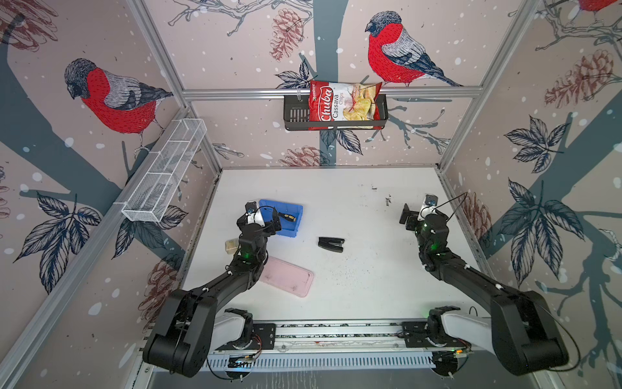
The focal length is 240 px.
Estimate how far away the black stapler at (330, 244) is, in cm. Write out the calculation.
Actual size ≈ 9.8 cm
Endpoints: (318, 242), (342, 246)
Size in the image = √((342 − 318)² + (246 − 242)²) = 24 px
Depth = focal length × actual size ÷ size in the image = 240 × 9.8 ÷ 24 = 98.0 cm
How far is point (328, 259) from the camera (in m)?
0.921
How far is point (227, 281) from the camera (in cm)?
54.8
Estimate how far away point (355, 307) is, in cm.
80.9
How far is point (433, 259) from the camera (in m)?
0.647
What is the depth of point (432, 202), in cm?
72.4
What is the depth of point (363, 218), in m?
1.051
